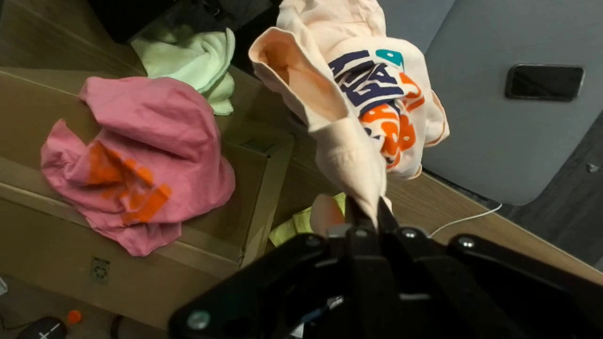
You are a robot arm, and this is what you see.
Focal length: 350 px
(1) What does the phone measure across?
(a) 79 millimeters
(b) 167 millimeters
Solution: (a)
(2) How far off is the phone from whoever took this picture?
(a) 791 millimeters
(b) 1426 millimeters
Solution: (a)
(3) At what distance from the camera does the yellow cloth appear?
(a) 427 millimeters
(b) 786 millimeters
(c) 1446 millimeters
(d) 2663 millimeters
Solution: (b)
